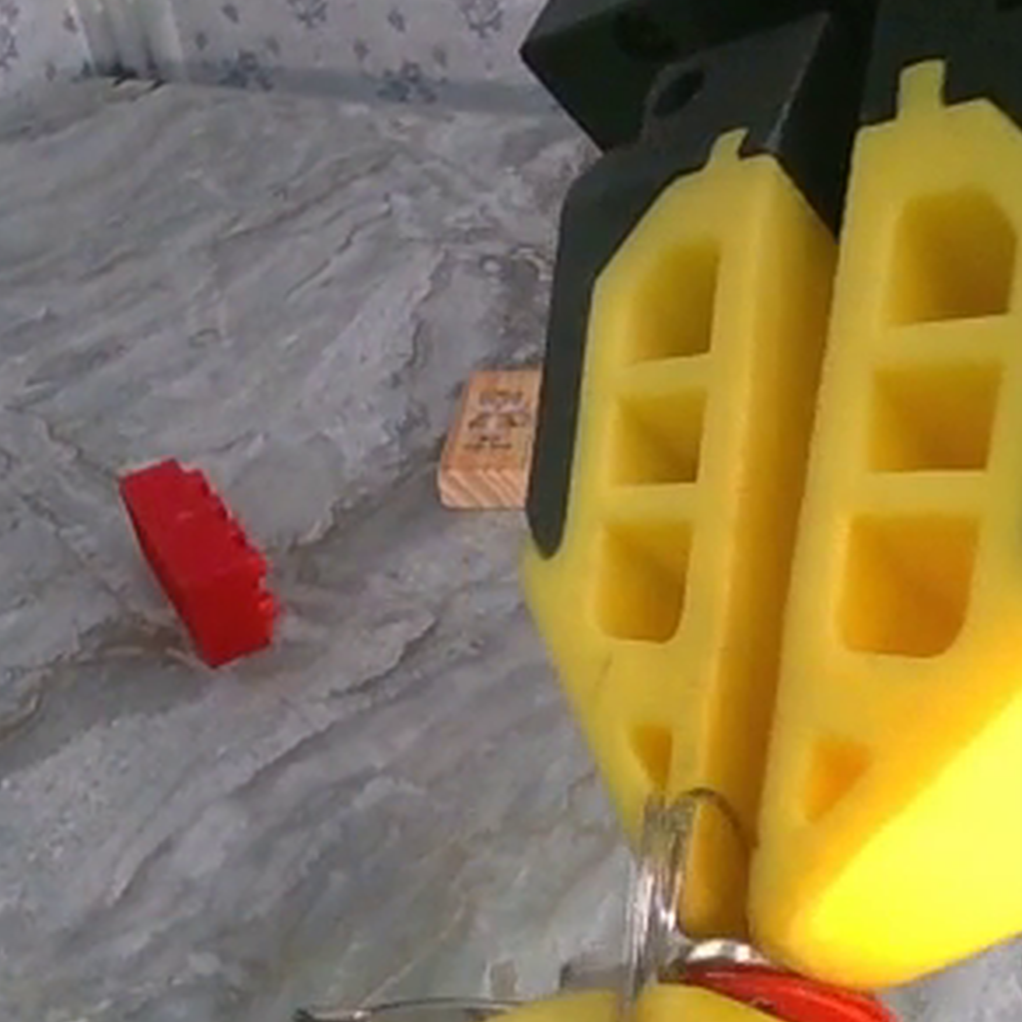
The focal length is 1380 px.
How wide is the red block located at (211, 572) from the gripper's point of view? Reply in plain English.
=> About 2.7 cm.
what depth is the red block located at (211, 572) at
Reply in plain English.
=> 38.1 cm, roughly.
